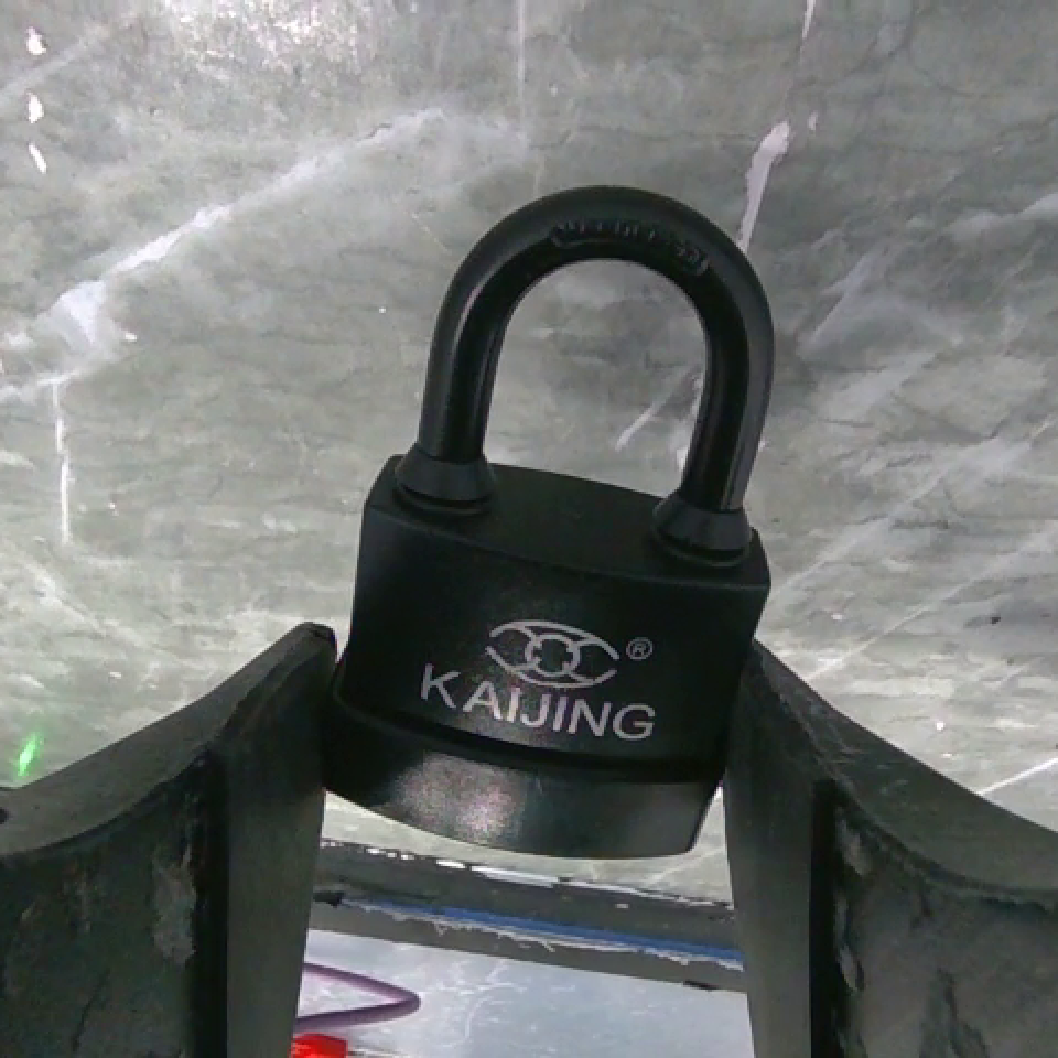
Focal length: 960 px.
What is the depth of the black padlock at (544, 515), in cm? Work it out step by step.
Real size: about 5.2 cm
Endpoints: (374, 485), (762, 554)
Apparent size = sqrt((762 - 374)^2 + (554 - 485)^2) = 394 px
Depth = focal length * real size / apparent size = 960 * 5.2 / 394 = 12.7 cm
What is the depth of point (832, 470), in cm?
18.1
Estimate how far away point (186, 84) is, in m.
0.135
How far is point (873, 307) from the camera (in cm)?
15.1
